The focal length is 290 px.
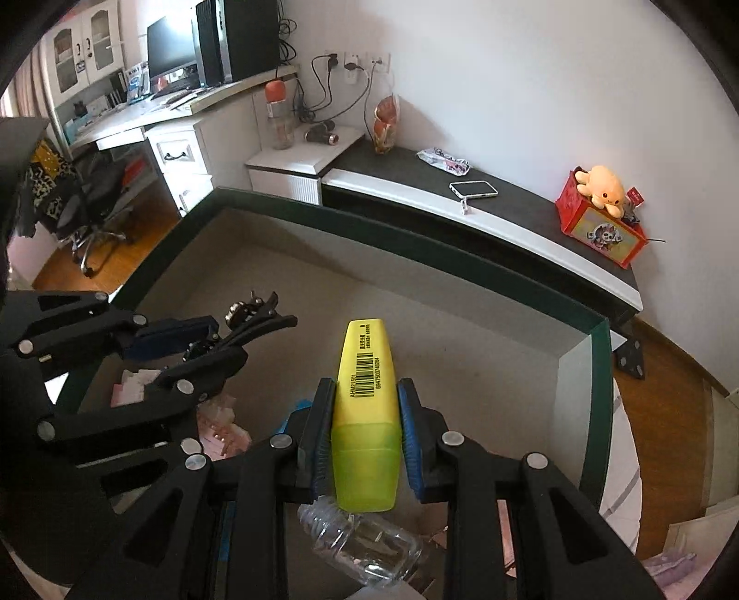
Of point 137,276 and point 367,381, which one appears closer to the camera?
point 367,381

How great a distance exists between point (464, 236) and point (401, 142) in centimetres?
48.3

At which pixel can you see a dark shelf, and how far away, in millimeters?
[517,208], 785 millimeters

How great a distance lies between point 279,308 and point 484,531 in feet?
0.550

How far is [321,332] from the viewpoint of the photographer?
6.84 inches

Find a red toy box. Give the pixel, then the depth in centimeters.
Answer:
(600, 231), 66.0 centimeters

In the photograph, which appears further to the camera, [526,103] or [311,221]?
[526,103]

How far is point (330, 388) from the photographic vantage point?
0.352 feet

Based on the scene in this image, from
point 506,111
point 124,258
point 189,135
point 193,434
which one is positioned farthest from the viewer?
point 124,258

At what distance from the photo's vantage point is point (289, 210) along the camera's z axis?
16.6cm

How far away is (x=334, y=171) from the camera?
2.731ft

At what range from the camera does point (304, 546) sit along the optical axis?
10.7 centimetres

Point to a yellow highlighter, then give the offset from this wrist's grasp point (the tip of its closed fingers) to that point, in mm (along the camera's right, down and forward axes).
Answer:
(367, 369), offset (1, -14, -12)

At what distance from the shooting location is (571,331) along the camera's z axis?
14.4 centimetres

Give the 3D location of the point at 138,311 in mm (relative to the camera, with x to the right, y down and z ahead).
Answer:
(-142, -3, 139)

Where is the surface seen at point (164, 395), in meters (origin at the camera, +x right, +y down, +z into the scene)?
(-0.077, 0.031, 0.087)

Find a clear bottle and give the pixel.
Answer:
(360, 549)

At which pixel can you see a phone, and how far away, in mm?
(473, 188), 810 mm

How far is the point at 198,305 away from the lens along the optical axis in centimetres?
17.7

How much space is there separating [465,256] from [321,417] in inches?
4.31

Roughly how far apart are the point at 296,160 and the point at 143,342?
882 millimetres

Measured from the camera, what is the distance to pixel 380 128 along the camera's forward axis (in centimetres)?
82.7
